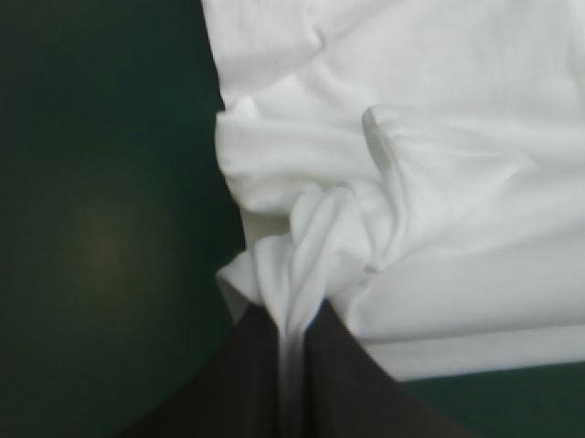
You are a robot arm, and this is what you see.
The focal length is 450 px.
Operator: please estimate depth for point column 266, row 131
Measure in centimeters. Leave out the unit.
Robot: 21.2
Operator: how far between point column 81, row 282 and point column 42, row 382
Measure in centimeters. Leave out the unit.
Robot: 5.6
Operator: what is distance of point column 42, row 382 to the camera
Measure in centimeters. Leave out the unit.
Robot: 23.1
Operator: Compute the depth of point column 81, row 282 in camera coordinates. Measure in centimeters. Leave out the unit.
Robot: 22.6
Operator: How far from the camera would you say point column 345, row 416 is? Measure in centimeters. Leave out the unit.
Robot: 6.3
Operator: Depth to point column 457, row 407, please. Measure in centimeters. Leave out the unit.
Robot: 23.0
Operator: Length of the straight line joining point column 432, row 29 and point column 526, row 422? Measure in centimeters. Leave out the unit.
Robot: 20.2
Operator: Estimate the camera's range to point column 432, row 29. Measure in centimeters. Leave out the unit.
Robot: 21.4
